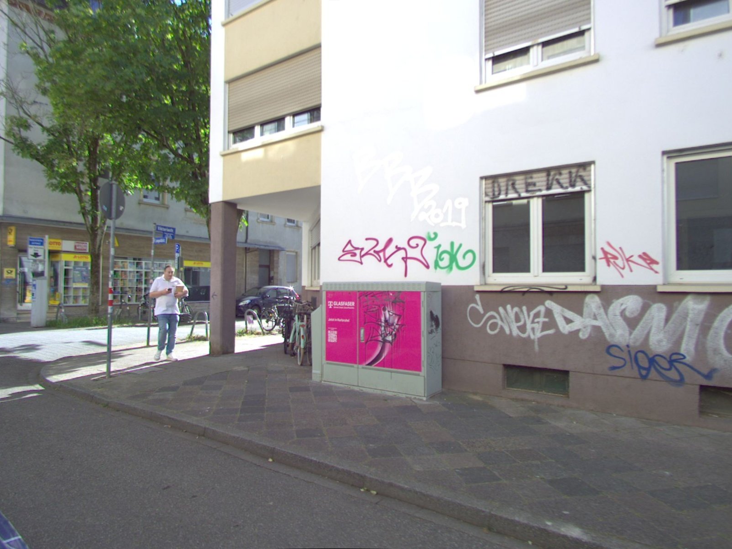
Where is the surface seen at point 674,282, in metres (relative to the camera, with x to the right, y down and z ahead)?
(3.29, 0.09, 5.10)

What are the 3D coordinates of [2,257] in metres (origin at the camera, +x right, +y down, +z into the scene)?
(-13.16, -0.59, 15.71)

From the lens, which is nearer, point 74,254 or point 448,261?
point 448,261

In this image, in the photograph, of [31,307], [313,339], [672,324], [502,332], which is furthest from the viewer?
[31,307]

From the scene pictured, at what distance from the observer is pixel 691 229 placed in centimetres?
515

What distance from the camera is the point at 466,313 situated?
20.5ft

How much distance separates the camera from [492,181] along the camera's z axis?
20.4 feet

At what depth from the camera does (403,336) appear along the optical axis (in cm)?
603

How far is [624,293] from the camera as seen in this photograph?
207 inches

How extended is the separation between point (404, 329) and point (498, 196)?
2114 millimetres

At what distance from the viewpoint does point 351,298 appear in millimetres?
6477

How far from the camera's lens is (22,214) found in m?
16.3

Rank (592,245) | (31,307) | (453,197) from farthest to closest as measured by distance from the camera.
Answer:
(31,307)
(453,197)
(592,245)

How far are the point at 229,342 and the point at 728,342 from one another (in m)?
7.77

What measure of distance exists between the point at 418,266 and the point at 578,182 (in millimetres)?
2260

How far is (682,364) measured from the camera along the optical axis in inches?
197

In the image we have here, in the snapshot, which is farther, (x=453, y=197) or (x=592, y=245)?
(x=453, y=197)

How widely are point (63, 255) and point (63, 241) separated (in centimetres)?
50

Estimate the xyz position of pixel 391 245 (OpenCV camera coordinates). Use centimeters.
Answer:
(38, -42, 690)

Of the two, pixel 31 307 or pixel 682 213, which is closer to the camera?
pixel 682 213

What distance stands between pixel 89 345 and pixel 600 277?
11532mm

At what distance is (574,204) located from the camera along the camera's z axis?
9569 mm

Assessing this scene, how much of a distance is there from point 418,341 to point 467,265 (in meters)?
1.23
